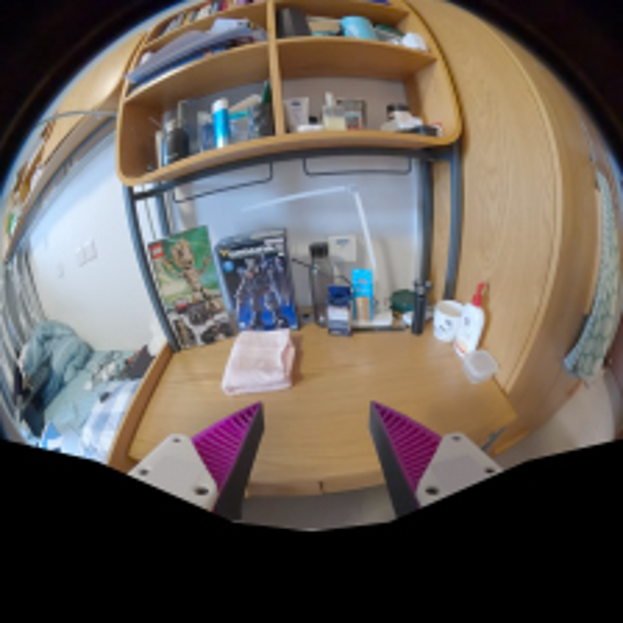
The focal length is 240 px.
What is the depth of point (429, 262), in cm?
80.0
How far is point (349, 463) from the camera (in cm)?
37.9
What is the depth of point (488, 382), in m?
0.47
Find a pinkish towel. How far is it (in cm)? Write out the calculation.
Pixel: (257, 362)
Edges: (230, 363), (294, 359)
Apparent span = √((294 − 230)² + (363 − 359)²) = 64 px
Real span ≈ 16.6 cm
Distance from the camera = focal length × real span ÷ apparent span = 240 × 16.6 ÷ 64 = 62.3 cm
